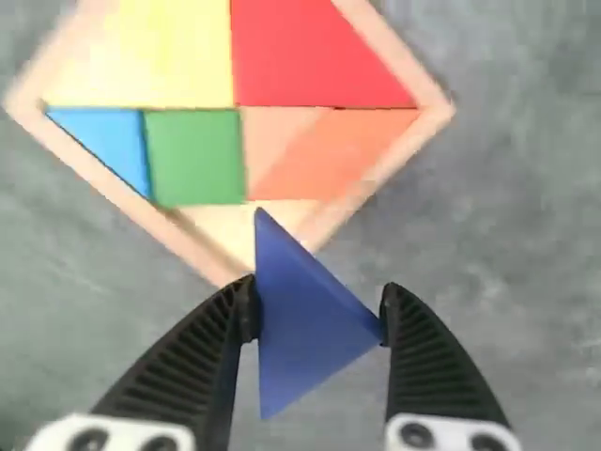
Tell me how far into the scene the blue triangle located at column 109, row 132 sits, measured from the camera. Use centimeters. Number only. 16
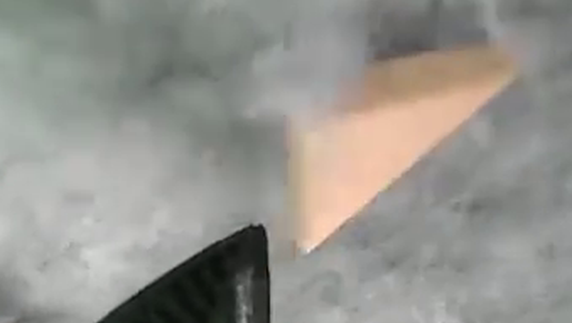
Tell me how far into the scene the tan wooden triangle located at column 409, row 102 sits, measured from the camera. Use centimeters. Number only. 12
